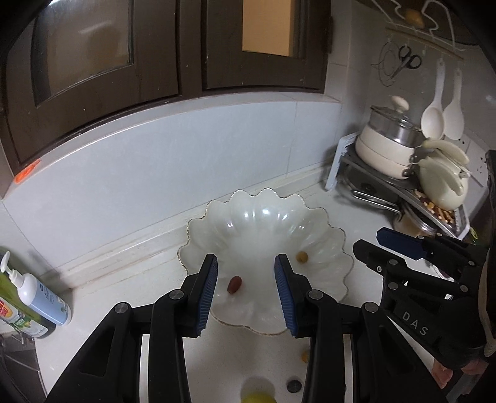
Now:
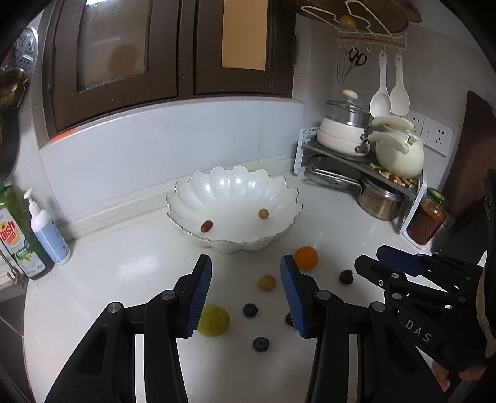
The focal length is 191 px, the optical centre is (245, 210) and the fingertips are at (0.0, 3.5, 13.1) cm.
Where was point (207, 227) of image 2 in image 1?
[235, 287]
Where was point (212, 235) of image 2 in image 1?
[242, 296]
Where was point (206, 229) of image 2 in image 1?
[235, 289]
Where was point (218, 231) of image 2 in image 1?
[248, 289]
